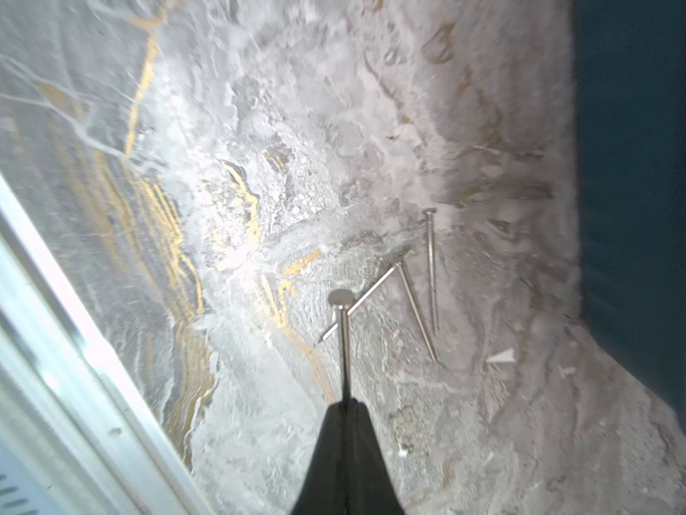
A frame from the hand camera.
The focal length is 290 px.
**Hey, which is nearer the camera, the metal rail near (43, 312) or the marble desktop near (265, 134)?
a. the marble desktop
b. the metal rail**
a

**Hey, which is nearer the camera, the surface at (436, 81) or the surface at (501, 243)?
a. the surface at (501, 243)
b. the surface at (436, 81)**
b

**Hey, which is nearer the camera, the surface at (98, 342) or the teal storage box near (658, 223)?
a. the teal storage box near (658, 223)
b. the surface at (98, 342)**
a

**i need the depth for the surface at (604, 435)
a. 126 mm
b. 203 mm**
b

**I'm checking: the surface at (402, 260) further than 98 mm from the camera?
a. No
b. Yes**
b

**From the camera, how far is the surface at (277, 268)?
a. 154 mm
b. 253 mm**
a

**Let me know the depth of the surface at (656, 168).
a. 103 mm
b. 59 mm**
a

